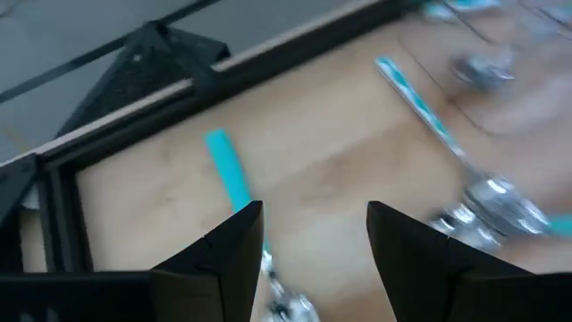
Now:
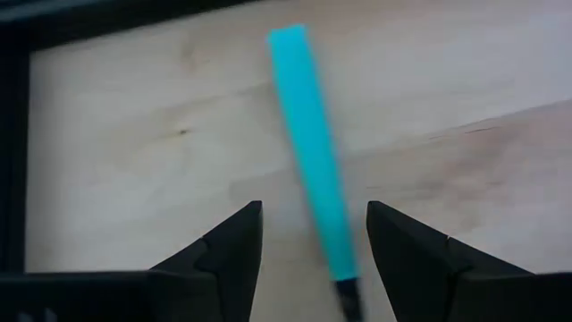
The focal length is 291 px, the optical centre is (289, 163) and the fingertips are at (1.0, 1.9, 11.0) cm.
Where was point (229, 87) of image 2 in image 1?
[190, 169]
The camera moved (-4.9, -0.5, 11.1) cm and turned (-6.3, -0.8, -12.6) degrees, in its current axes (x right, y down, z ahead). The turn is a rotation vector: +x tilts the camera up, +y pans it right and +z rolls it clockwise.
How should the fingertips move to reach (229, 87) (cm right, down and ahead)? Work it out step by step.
Same point in image 1: (190, 169)
Lens distortion: small
Without the rotation = (190, 169) rotated by (6.3, 0.8, 12.6) degrees = (198, 116)
Shift in x = 198 - 229 = -31 px
Pixels from centre = 198 - 289 = -91 px
Depth = (focal length * move right - pixels from centre * move ahead) / shift = (291 * (-4.9) - (-91) * 11.1) / (-31) = (-1425.9 - (-1010.1)) / (-31) = -415.8 / (-31) = 13.4 cm
Right of the camera = (x - centre x) * depth / focal length = (229 - 289) * 13.4 / 291 = -2.8 cm
Down from the camera = (y - centre y) * depth / focal length = (87 - 163) * 13.4 / 291 = -3.5 cm
From the fingertips = (right, down, depth) - fingertips = (-2.8, -3.5, 13.4) - (1.0, 1.9, 11.0) = (-3.8, -5.4, 2.4) cm
Between the fingers? no
